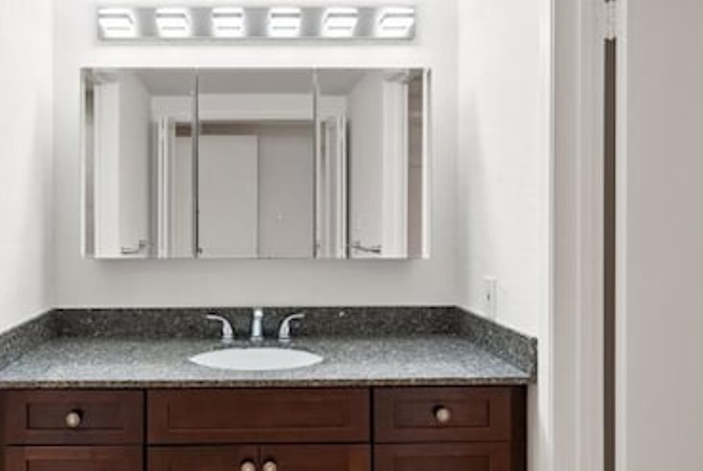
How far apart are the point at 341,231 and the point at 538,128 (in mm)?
900

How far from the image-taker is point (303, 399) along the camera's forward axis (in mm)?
2089

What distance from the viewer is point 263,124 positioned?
2.71m

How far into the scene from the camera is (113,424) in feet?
6.58

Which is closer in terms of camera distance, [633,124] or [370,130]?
[633,124]

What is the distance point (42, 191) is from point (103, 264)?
1.10ft

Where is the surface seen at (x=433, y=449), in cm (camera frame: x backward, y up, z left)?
(-214, -58, -22)

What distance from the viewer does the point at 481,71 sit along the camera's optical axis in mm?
2594

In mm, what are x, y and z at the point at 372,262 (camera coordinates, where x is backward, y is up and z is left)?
(-2827, -96, -72)

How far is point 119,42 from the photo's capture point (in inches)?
105

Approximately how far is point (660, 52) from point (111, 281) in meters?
1.86

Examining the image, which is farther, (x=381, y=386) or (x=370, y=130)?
(x=370, y=130)

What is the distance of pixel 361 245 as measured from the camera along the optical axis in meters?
2.75

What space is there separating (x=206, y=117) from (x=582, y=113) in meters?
1.29

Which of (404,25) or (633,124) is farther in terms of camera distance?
(404,25)

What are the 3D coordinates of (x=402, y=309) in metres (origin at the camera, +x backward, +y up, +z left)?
(-2.82, -0.27, -0.18)

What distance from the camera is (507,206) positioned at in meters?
2.33

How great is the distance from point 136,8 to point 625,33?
162 centimetres

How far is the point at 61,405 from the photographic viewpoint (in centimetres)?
199

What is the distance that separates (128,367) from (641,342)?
1.33 metres

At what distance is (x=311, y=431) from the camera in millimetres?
2089
